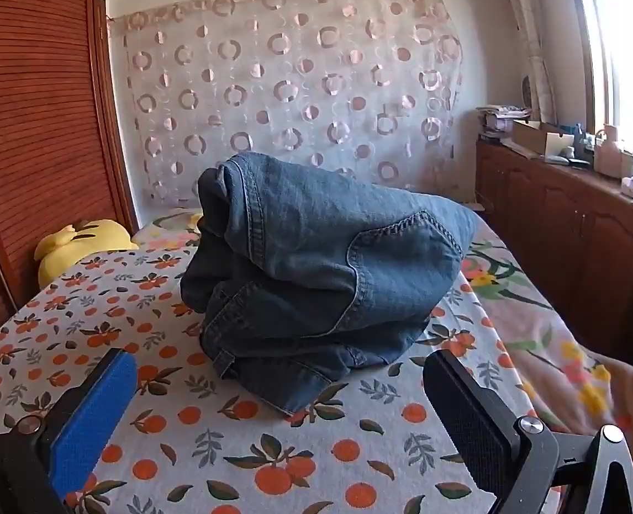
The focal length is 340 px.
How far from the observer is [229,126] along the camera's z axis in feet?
6.840

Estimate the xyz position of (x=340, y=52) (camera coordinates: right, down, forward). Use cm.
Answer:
(17.5, -126.3, 186.0)

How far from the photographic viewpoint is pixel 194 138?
2.116 m

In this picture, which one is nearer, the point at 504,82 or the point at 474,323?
the point at 474,323

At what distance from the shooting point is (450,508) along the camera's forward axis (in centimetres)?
14.8

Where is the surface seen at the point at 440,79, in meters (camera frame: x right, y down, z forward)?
(0.826, -1.137, 1.912)

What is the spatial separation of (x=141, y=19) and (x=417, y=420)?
8.418ft

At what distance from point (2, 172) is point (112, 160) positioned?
63.4 centimetres

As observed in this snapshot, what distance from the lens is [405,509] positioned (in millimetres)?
153

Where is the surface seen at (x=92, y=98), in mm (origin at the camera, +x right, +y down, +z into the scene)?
(-875, -638, 1048)

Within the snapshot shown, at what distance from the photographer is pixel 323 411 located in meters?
0.225

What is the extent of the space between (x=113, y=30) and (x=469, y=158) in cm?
264.1

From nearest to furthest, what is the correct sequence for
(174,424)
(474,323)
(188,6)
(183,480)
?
(183,480) → (174,424) → (474,323) → (188,6)

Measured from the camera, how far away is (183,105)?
2006 millimetres

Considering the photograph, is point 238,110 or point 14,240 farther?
point 238,110

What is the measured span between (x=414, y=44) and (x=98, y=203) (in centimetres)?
198.8

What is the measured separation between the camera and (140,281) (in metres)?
0.405

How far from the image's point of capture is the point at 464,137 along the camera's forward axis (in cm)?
208.3

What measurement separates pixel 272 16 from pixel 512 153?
5.349 ft

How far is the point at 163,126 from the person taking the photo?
2.069 meters

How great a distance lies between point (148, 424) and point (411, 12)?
2360 mm

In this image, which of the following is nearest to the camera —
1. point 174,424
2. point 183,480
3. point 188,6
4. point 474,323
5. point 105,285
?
point 183,480

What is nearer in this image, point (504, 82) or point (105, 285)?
point (105, 285)
